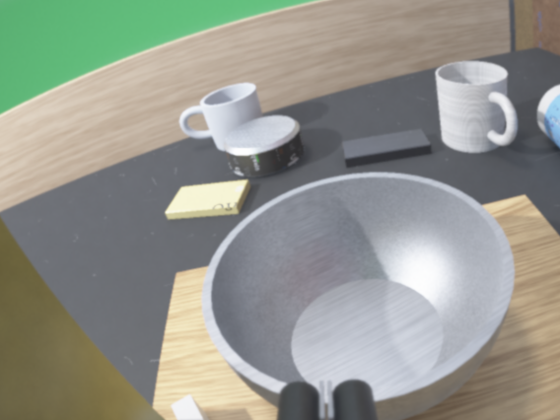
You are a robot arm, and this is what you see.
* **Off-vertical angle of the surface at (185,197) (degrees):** 90
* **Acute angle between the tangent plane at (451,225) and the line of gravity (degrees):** 10
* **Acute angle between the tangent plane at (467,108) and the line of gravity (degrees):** 2
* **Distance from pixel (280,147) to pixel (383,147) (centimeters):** 10.2
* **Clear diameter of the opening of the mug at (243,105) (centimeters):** 6.2
